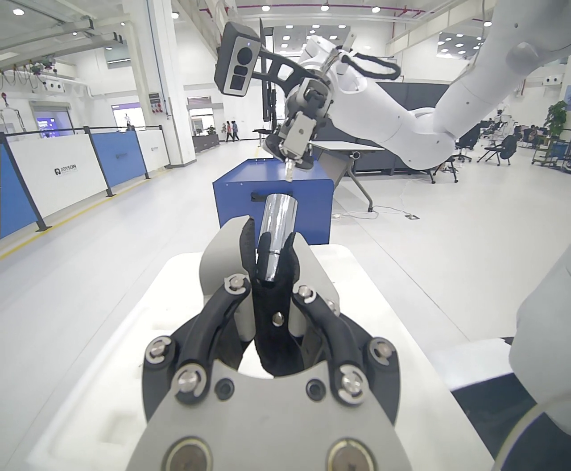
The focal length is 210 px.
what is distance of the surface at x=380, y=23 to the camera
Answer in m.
5.720 m

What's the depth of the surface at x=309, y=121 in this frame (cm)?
22.0 cm

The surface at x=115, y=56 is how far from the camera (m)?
5.021 m

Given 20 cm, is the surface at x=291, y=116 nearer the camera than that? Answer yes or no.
no

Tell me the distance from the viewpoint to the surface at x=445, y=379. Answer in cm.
53.6 cm

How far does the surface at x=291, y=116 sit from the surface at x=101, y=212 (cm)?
374.3 cm

